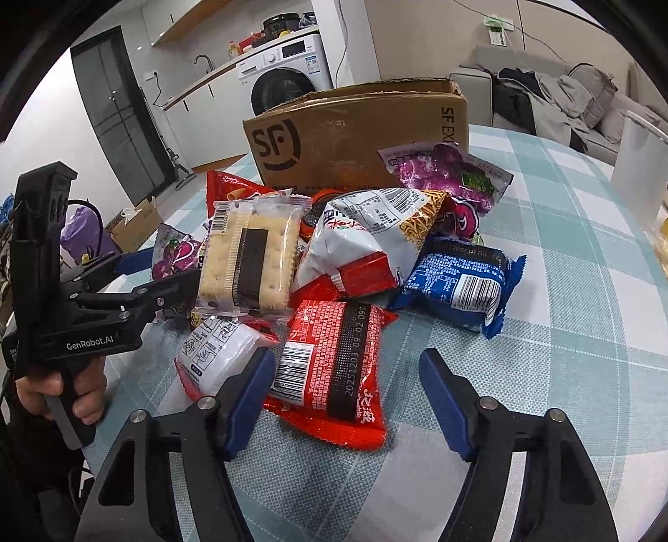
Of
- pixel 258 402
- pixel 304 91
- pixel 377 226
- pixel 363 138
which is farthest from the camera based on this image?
pixel 304 91

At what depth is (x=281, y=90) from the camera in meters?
1.293

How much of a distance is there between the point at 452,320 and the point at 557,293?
9.9cm

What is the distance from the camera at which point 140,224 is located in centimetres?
114.6

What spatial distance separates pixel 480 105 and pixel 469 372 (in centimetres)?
123.4

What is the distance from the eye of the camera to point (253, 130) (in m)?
0.215

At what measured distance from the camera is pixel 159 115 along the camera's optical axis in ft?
5.643

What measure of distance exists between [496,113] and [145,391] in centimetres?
141.1

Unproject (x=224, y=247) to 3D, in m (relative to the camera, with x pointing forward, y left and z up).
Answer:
(0.159, 0.082, 0.028)

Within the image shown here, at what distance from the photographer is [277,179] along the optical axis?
10.38 inches

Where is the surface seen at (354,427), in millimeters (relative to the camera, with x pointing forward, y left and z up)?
(117, -4, -70)

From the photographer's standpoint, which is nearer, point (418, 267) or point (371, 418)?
point (371, 418)

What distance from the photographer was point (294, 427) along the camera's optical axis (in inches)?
5.21

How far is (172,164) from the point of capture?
2.130 meters

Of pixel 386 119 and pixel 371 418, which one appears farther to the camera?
pixel 386 119

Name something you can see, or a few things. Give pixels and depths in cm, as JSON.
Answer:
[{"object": "cracker packet", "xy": [251, 259], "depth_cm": 15.9}, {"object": "blue packet", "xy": [459, 279], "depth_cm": 13.9}, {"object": "red packet", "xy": [334, 367], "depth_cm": 12.4}]

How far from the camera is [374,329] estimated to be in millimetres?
135
